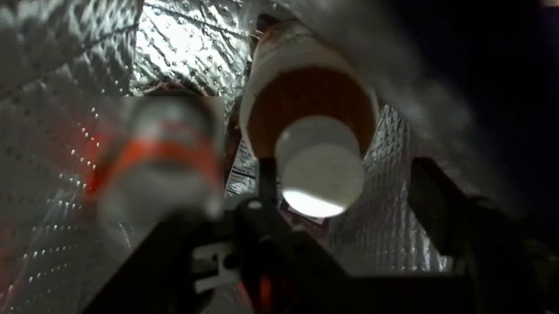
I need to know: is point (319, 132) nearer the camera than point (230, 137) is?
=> Yes
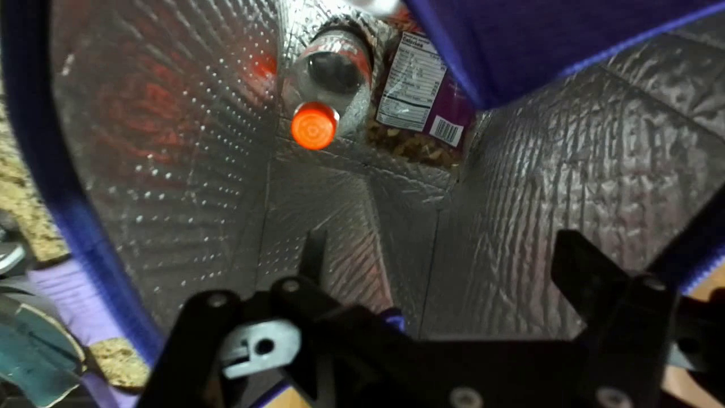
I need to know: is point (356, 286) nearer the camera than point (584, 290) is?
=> No
